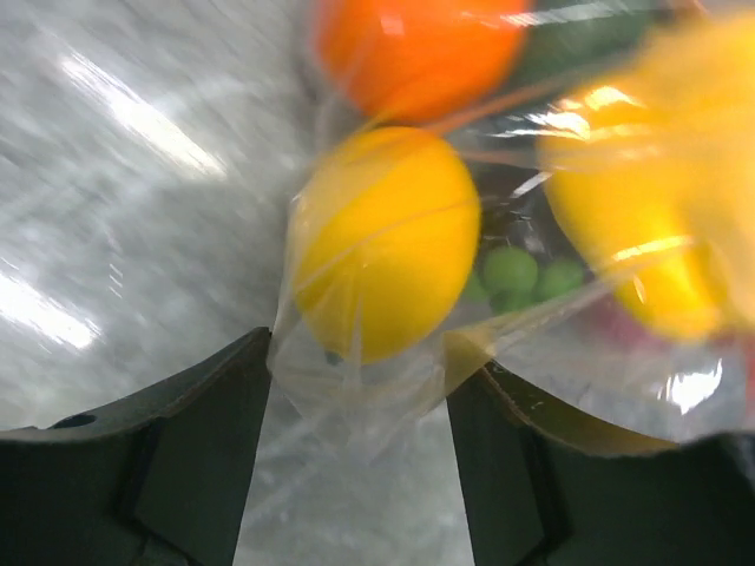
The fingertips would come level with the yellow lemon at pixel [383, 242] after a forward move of twenty millimetres.
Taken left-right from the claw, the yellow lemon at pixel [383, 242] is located eight millimetres right.
